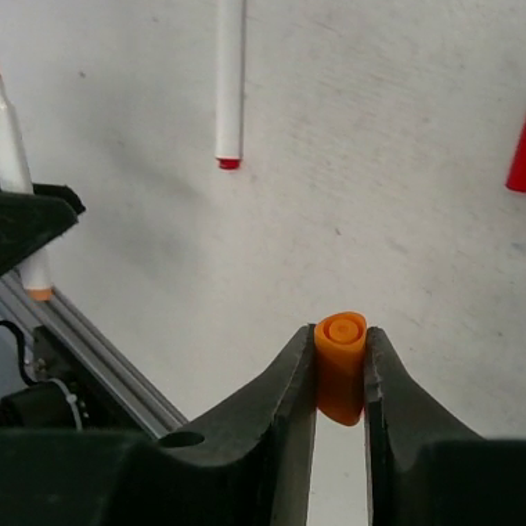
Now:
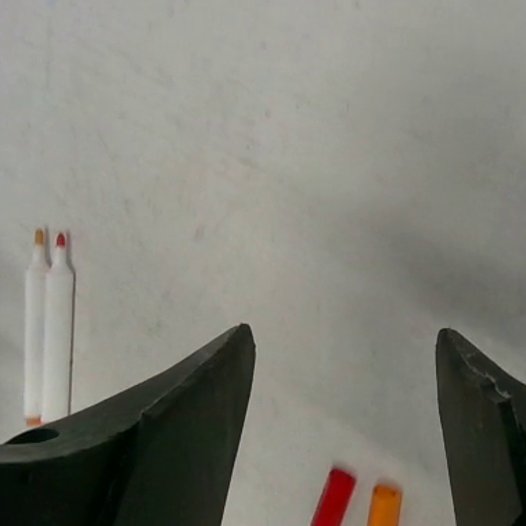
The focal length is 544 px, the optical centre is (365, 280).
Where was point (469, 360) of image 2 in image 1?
on the gripper
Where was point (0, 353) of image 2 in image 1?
[180, 114]
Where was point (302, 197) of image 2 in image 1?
out of view
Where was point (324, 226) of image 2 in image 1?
out of view
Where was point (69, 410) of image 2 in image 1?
[243, 152]
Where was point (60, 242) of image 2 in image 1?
out of view
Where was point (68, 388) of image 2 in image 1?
[242, 126]
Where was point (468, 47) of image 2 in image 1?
out of view
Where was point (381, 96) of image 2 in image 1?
out of view
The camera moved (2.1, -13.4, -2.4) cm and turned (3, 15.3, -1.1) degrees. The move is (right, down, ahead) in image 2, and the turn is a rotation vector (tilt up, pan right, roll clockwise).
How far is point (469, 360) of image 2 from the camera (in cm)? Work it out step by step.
Match in image 1: it moves with the camera, so can't triangulate
Depth by eye: about 11.8 cm
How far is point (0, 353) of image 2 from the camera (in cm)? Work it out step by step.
Match in image 1: (180, 114)
Lens distortion: too large to triangulate
Depth by eye: about 32.3 cm
